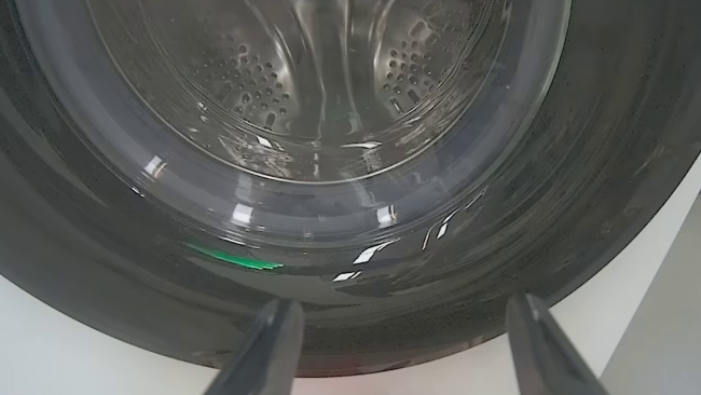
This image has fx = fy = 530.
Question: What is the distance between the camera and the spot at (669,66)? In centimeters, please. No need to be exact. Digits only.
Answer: 31

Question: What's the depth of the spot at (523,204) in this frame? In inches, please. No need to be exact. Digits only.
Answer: 15

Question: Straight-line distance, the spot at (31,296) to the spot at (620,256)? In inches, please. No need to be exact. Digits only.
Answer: 17

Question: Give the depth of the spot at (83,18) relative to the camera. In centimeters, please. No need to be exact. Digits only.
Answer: 34

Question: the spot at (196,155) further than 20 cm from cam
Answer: Yep

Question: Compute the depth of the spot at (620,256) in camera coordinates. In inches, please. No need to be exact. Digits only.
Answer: 15

